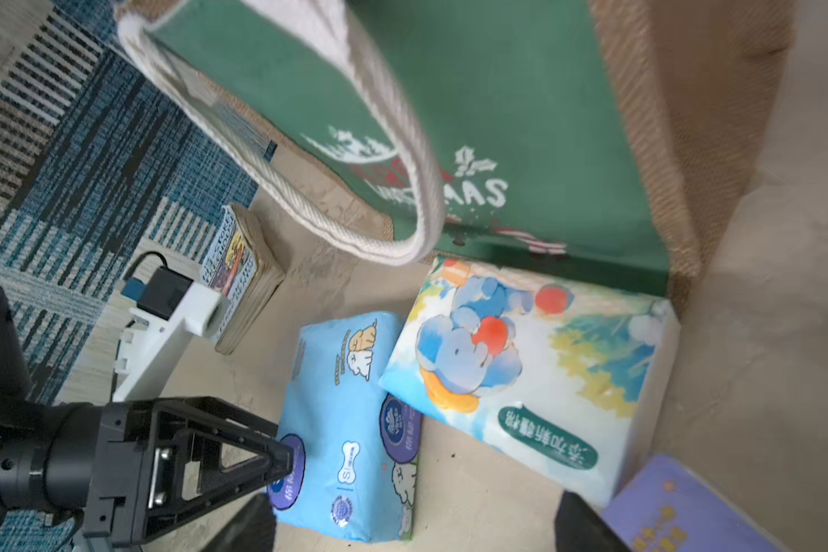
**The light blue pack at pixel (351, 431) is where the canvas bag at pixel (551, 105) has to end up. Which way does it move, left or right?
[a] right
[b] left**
b

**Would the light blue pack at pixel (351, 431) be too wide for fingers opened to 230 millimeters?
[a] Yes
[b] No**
b

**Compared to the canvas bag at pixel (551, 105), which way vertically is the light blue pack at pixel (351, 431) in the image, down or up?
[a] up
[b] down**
b

